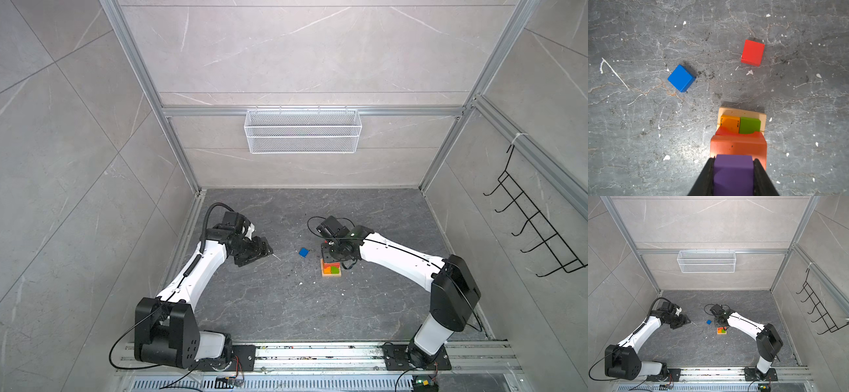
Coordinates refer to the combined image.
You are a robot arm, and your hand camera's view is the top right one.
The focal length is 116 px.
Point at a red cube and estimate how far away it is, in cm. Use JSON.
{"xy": [753, 52], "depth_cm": 17.4}
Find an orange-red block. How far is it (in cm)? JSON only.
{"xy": [737, 146], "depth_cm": 12.1}
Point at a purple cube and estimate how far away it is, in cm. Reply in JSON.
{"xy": [733, 174], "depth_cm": 8.4}
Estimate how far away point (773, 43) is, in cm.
18.8
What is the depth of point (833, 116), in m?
0.19
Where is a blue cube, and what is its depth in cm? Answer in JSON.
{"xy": [681, 78], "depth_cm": 18.0}
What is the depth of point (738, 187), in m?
0.08
